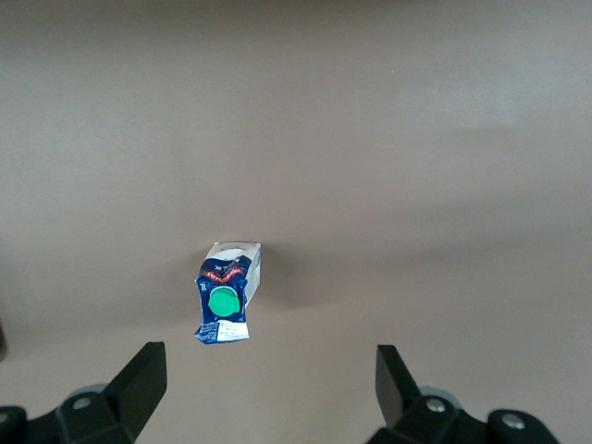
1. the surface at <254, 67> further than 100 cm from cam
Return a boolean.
false
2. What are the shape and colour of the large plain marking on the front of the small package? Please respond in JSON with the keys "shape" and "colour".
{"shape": "circle", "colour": "green"}
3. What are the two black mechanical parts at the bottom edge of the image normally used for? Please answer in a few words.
Gripping objects
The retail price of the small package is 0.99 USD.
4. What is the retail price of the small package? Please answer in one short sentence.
The retail price of the small package is 0.99 USD.
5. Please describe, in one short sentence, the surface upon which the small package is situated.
The package is on a plain, smooth, greyish-beige surface.
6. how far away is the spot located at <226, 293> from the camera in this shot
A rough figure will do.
about 40 cm
